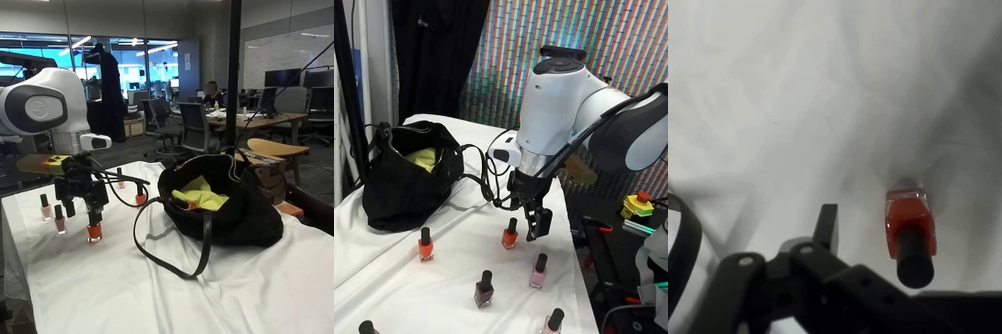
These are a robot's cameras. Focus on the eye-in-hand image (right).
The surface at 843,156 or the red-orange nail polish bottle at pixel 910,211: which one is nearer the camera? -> red-orange nail polish bottle at pixel 910,211
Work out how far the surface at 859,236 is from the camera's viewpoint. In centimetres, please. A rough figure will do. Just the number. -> 24
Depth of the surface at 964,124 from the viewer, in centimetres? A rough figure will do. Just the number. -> 21
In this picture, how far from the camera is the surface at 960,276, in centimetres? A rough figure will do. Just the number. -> 23
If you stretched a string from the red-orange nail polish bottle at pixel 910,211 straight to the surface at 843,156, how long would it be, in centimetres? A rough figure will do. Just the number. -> 6
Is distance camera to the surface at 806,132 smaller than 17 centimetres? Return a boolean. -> false
